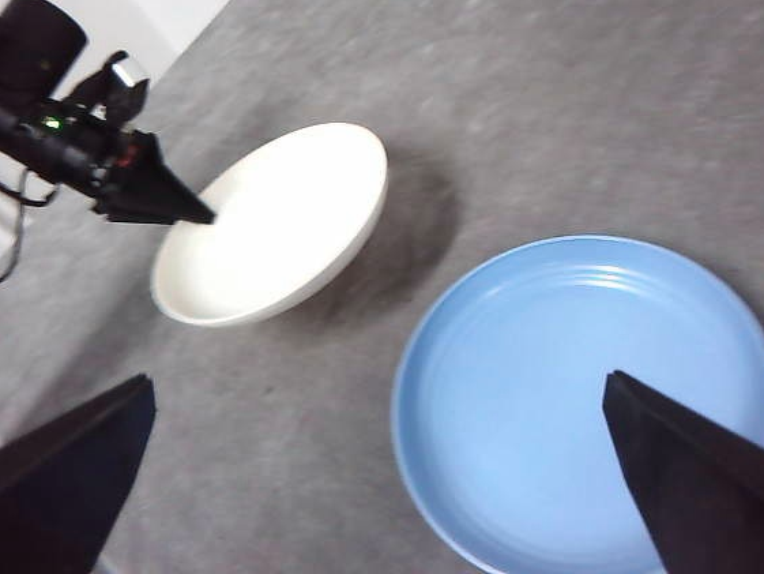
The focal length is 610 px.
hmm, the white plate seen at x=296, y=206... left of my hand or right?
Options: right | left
left
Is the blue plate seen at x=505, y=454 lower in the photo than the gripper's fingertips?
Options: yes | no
yes
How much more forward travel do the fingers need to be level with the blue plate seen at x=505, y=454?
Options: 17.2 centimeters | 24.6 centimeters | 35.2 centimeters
17.2 centimeters
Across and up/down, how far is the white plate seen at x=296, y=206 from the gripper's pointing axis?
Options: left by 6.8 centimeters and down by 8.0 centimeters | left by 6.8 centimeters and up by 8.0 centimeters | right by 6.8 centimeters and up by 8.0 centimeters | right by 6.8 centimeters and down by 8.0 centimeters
left by 6.8 centimeters and down by 8.0 centimeters
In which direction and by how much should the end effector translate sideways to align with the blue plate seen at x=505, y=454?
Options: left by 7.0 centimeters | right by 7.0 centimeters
right by 7.0 centimeters
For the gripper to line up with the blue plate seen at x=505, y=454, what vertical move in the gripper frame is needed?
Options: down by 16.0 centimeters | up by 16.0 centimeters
down by 16.0 centimeters
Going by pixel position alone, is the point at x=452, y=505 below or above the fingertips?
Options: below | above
below
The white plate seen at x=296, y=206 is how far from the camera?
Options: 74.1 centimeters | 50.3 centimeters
50.3 centimeters
